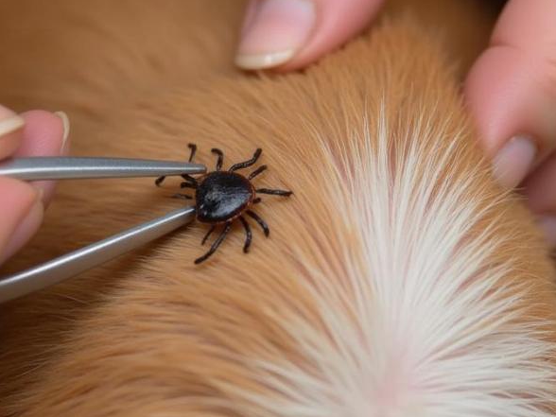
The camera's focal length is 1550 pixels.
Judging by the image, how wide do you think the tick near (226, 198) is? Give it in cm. 1.3 cm
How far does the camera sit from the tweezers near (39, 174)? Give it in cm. 20.2 cm
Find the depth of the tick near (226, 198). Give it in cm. 19.7 cm
